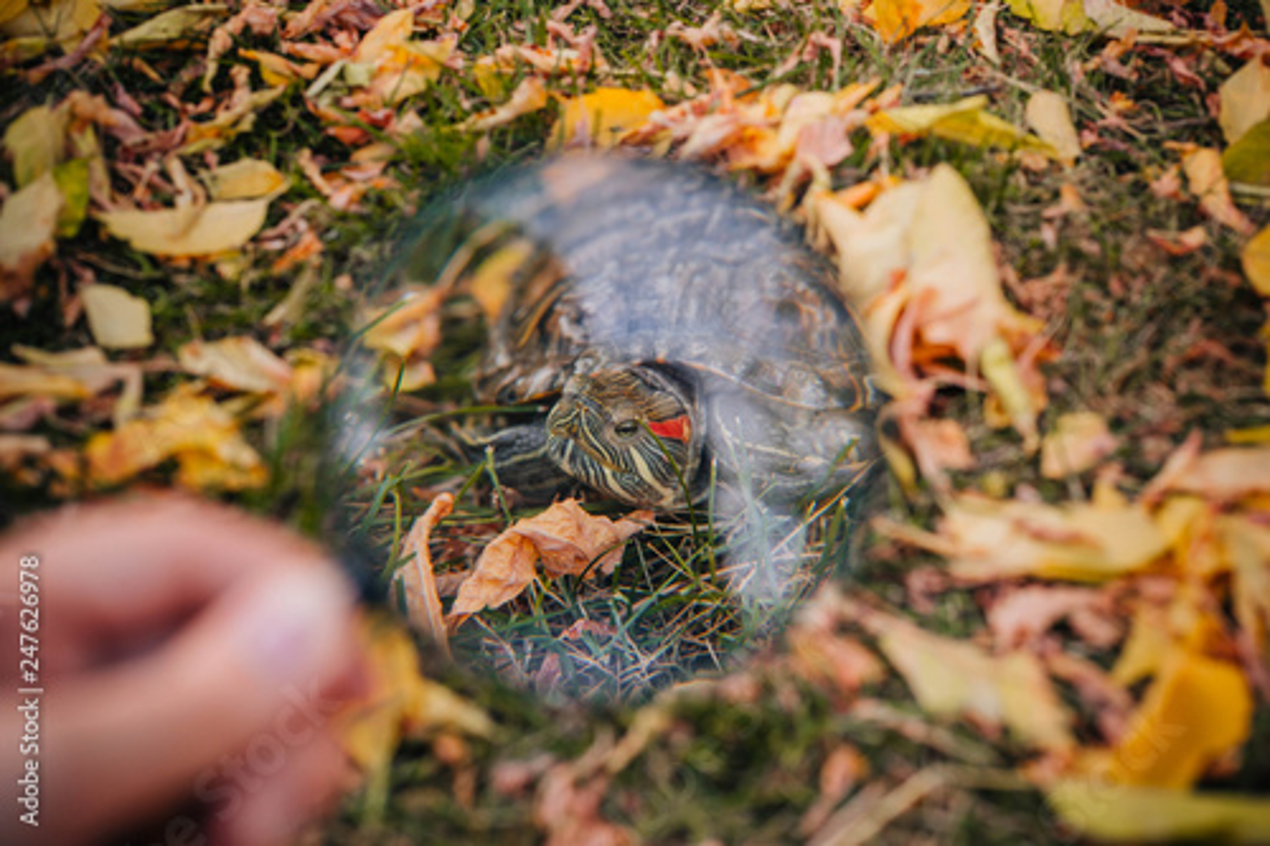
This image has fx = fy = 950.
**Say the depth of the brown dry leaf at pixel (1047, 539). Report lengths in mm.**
about 294 mm

